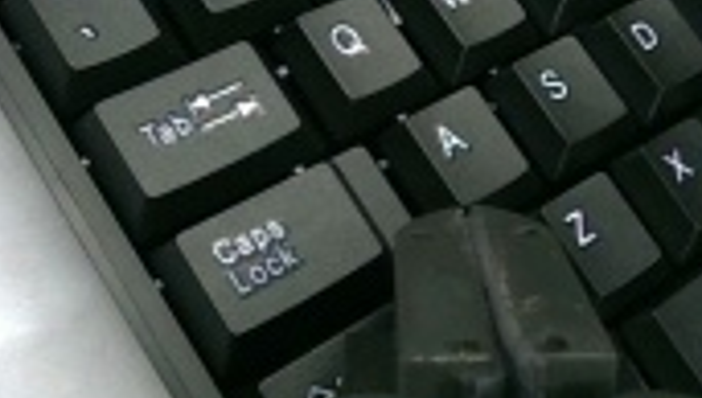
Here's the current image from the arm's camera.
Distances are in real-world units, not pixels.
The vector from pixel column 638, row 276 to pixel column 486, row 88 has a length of 34 millimeters.
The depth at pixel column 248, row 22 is 120 millimeters.
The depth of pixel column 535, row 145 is 123 millimeters.
